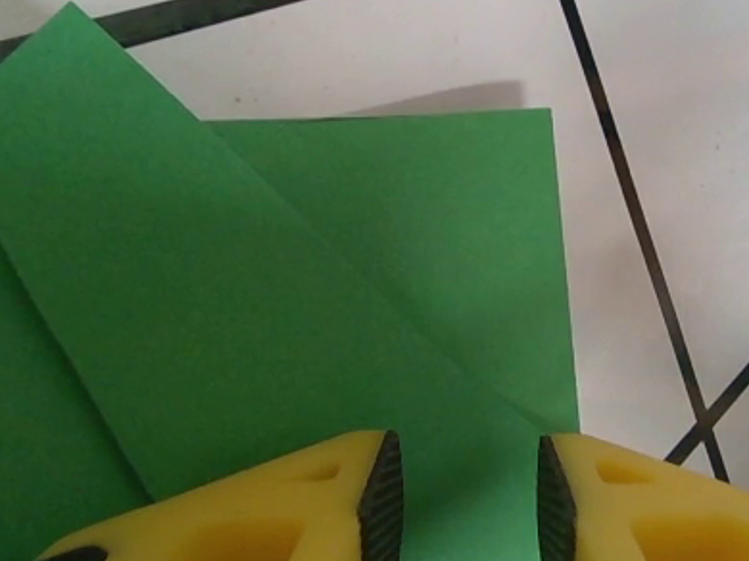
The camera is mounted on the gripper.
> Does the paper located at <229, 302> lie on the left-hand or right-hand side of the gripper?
left
